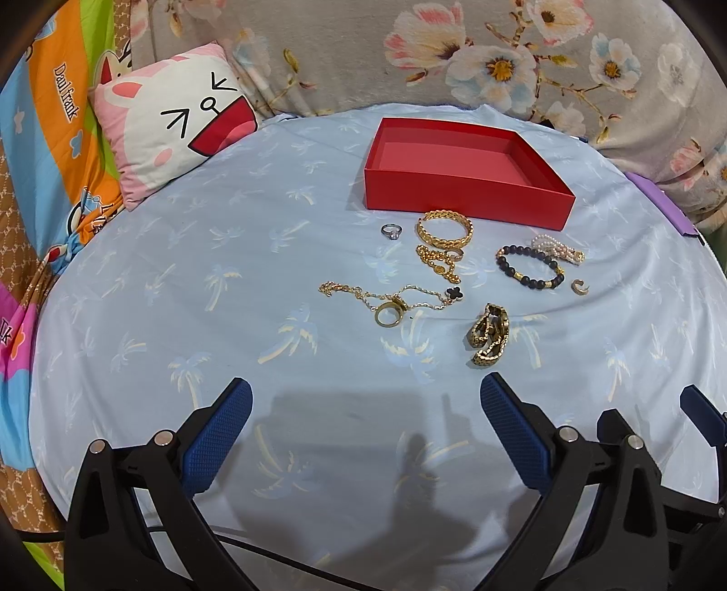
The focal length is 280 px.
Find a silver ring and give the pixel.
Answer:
(391, 231)

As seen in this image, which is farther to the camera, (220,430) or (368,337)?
(368,337)

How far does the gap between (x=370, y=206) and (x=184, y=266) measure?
0.706ft

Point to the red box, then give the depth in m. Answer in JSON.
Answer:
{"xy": [464, 191], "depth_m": 0.261}

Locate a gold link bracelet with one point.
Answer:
(444, 228)

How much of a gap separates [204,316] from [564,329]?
0.984ft

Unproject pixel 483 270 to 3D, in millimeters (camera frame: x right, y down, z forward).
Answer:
(106, -22, 231)

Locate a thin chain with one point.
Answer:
(363, 293)

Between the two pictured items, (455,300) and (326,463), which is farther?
(455,300)

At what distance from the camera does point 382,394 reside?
166mm

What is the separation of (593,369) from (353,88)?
2.266ft

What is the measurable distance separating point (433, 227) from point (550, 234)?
0.476ft

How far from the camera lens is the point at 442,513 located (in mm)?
114

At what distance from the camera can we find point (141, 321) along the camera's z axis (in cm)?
20.9

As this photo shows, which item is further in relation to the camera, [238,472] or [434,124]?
[434,124]

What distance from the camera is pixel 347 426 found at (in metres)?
0.15

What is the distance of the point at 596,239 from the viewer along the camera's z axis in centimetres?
26.3

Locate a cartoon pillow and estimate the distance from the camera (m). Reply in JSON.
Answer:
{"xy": [172, 132], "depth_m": 0.379}

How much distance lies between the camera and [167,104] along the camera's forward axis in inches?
13.73

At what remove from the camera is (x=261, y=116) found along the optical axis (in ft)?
1.97

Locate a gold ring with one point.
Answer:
(387, 314)

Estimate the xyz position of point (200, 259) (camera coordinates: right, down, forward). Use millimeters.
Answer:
(-174, -38, 261)

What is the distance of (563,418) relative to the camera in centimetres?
13.9
